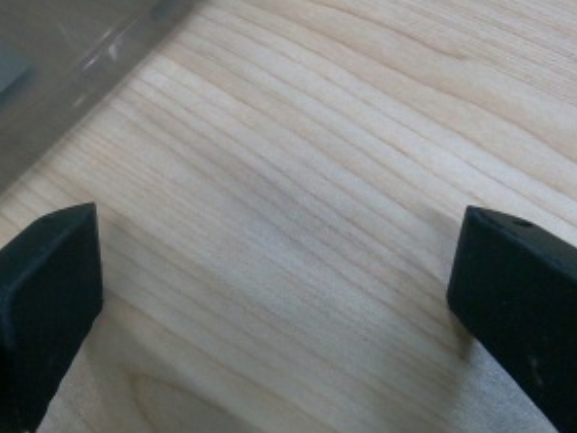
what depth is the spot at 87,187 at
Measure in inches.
4.3
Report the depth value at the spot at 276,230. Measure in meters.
0.110
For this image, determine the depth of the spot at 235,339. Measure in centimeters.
9.7
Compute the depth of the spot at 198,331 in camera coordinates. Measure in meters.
0.096
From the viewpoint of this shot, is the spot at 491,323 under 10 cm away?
yes
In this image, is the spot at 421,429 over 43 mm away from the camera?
yes
